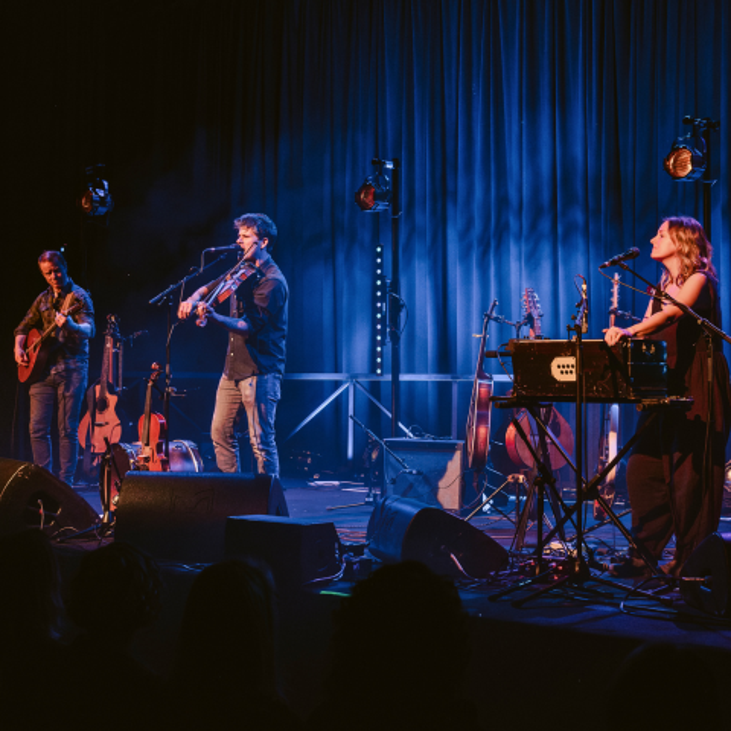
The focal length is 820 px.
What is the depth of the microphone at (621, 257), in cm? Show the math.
Opposite edges: (600, 268), (639, 248)
Real size parallel to the image plane ≈ 19.1 cm
Size in pixels = √((639 − 600)² + (268 − 248)²) = 44 px
Distance from the camera = focal length × real size ÷ size in pixels = 820 × 19.1 ÷ 44 = 356.0 cm
